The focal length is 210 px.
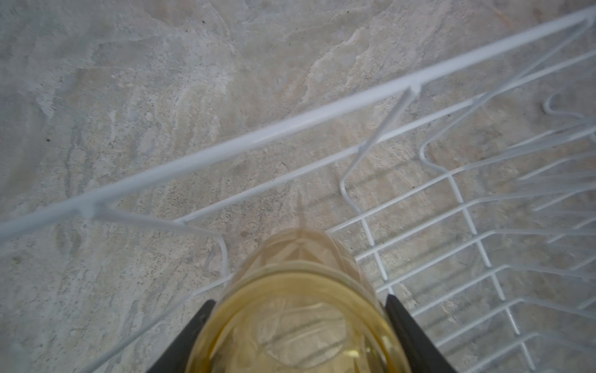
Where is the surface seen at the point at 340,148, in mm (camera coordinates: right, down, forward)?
(43, -36, 189)

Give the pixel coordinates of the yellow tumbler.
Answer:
(300, 310)

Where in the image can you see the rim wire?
[322, 120]

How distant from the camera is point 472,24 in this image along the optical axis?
0.703 ft

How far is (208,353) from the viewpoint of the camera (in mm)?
68

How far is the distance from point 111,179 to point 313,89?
0.610ft

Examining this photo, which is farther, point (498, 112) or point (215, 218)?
point (498, 112)

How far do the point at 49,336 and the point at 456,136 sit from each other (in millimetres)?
373

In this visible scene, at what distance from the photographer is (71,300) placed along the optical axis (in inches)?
6.29

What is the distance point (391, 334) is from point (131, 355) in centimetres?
19.3

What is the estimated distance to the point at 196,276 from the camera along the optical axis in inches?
6.63

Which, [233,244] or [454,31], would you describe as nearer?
[233,244]

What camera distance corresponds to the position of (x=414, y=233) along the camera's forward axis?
0.186m

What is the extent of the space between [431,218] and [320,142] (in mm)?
119

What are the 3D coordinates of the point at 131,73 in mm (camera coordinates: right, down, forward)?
(-141, -96, 182)

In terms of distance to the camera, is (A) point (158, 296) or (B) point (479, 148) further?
(B) point (479, 148)

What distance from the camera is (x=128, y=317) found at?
6.36 inches

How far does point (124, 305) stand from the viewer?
162 mm

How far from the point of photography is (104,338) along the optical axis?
159 mm
